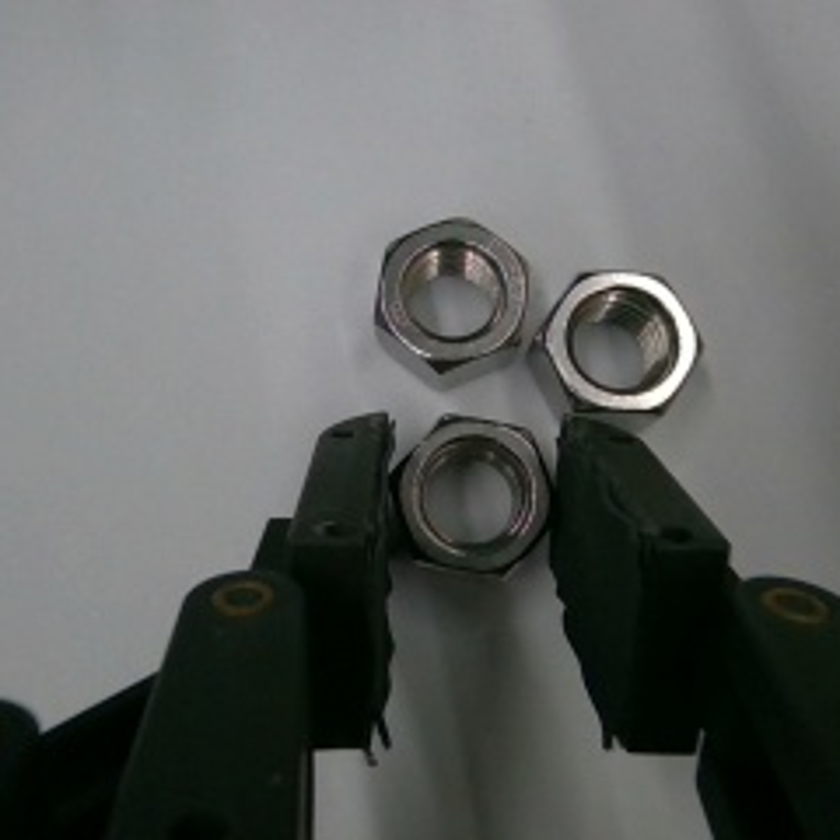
How wide is the steel nut at (617,299), for grasping purposes?
Options: 43 millimeters | 24 millimeters
=> 24 millimeters
